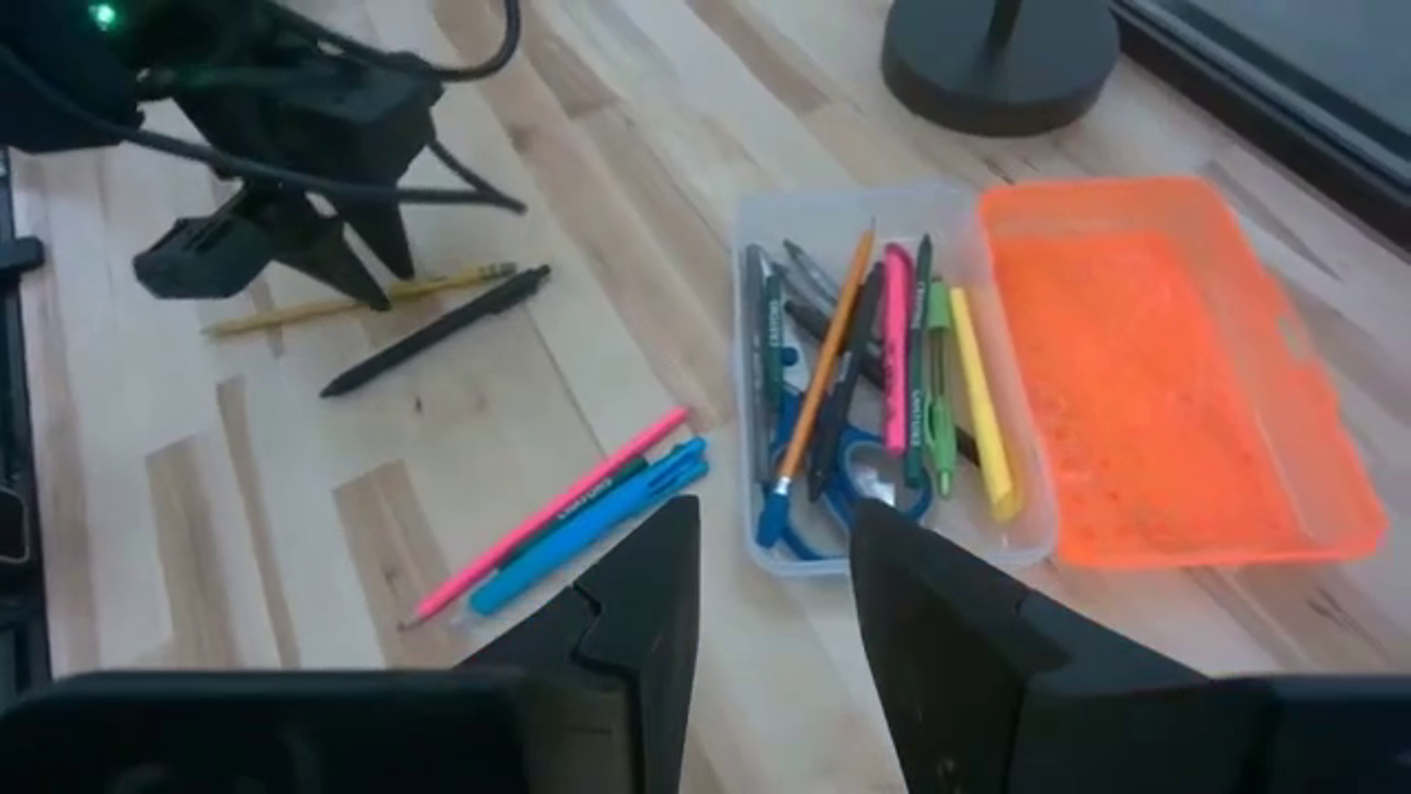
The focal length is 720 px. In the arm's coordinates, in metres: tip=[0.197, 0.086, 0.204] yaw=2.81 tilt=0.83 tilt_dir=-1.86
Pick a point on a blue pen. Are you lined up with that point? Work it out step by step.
Blue pen: pixel (600, 521)
Where the gripper would land if it went straight down: (757, 683)
Gap right in the picture ≈ -0.072 m
Gap up in the picture ≈ 0.073 m
Picture right, in the arm's axes = (cos(yaw), sin(yaw)) = (cos(2.81), sin(2.81)) = (-0.946, 0.326)
Picture up, in the arm's axes = (-sin(yaw), cos(yaw)) = (-0.326, -0.946)
Move = gap right × picture right + gap up × picture up = -0.072 × (-0.946, 0.326) + 0.073 × (-0.326, -0.946) = (0.044, -0.093) m
Goal = tip + move = (0.197, 0.086) + (0.044, -0.093) = (0.241, -0.007) m
Length of the move = √(0.044² + (-0.093)²) = 0.103 m
Lined up (within 0.02 m)? 0.103 ≥ 0.02, so no
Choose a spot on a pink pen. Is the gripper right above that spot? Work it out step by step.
Pink pen: pixel (552, 512)
Where the gripper would land if it went straight down: (757, 683)
Gap right in the picture ≈ -0.097 m
Gap up in the picture ≈ 0.079 m
Picture right, in the arm's axes = (cos(yaw), sin(yaw)) = (cos(2.81), sin(2.81)) = (-0.946, 0.326)
Picture up, in the arm's axes = (-sin(yaw), cos(yaw)) = (-0.326, -0.946)
Move = gap right × picture right + gap up × picture up = -0.097 × (-0.946, 0.326) + 0.079 × (-0.326, -0.946) = (0.066, -0.106) m
Goal = tip + move = (0.197, 0.086) + (0.066, -0.106) = (0.263, -0.020) m
Length of the move = √(0.066² + (-0.106)²) = 0.125 m
Lined up (within 0.02 m)? 0.125 ≥ 0.02, so no
